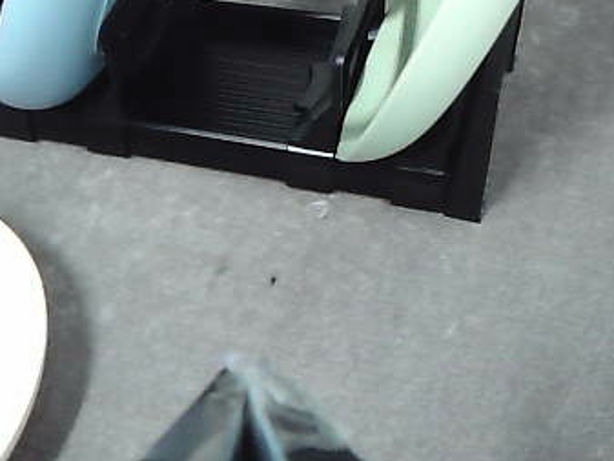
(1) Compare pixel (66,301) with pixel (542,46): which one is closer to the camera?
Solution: pixel (66,301)
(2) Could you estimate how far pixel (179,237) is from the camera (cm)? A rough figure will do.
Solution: approximately 38 centimeters
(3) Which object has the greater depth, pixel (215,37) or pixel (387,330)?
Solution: pixel (215,37)
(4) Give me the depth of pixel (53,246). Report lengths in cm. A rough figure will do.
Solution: approximately 38 centimeters
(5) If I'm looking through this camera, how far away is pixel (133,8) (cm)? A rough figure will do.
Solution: approximately 38 centimeters
